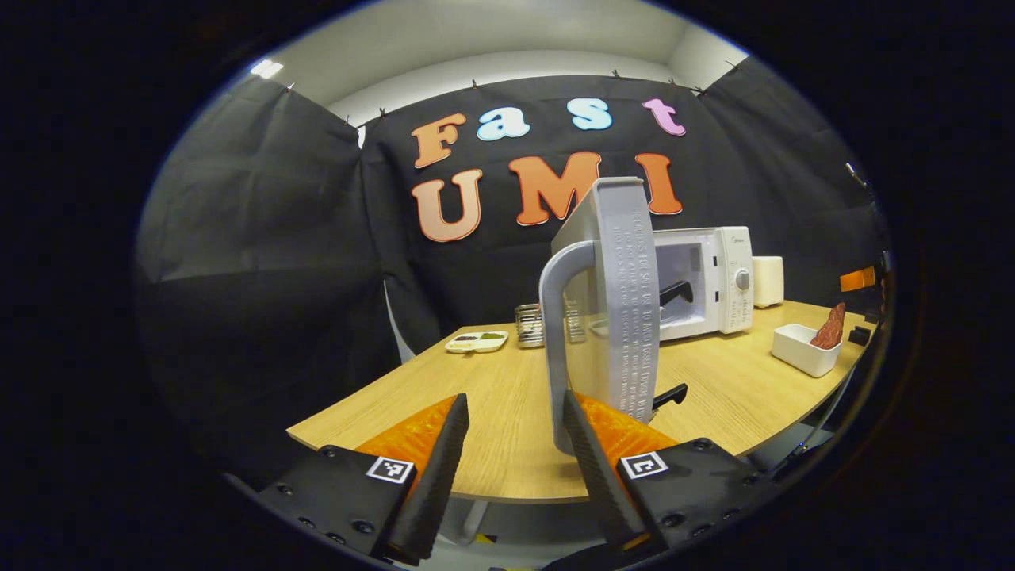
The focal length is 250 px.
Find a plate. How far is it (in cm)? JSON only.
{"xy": [476, 340], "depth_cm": 69.4}
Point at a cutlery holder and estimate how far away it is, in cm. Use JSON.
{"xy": [529, 327], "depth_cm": 64.3}
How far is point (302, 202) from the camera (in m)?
0.644
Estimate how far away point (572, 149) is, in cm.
86.8
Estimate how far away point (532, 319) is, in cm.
64.5
